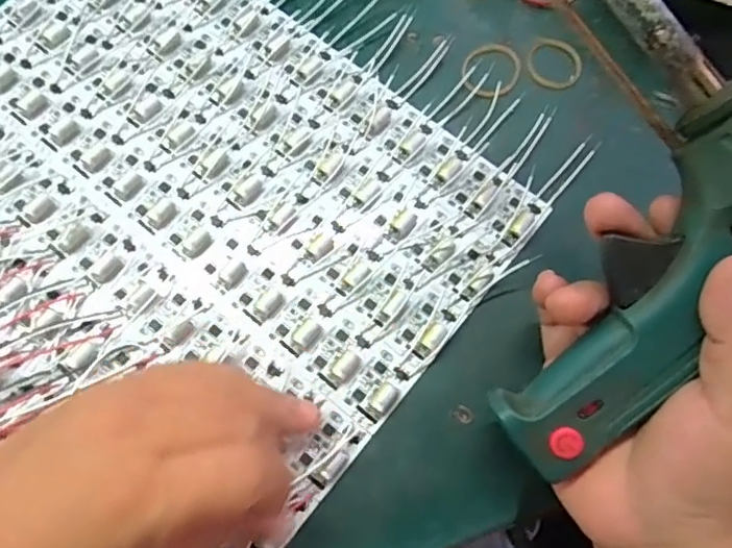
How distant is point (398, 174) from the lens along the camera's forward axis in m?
0.293

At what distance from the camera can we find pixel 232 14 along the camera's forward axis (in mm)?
314

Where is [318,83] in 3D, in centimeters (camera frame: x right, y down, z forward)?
(-2.4, -9.8, 30.5)

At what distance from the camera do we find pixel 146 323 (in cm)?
26.5

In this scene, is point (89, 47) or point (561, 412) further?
point (89, 47)

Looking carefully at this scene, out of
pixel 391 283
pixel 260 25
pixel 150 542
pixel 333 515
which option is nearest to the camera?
pixel 150 542

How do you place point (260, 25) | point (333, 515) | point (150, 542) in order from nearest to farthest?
point (150, 542) → point (333, 515) → point (260, 25)

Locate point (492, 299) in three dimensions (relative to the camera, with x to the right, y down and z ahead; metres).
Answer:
(0.059, 0.012, 0.276)

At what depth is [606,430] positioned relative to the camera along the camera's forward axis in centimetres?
22.0

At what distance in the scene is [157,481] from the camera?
0.180 m

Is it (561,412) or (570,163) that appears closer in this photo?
(561,412)

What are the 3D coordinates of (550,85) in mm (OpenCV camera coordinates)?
(95, -97, 308)

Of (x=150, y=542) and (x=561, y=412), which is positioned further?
(x=561, y=412)

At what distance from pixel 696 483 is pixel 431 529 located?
102 millimetres

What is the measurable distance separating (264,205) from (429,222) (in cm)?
7.9

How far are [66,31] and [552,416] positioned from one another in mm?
296

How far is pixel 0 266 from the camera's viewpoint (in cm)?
26.9

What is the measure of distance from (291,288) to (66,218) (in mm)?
110

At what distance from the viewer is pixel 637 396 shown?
0.217 metres

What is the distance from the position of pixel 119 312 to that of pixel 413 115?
0.559 feet

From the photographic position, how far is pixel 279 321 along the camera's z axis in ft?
0.883

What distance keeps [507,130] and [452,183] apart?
4.1 cm

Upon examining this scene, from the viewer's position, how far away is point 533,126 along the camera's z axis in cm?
30.1
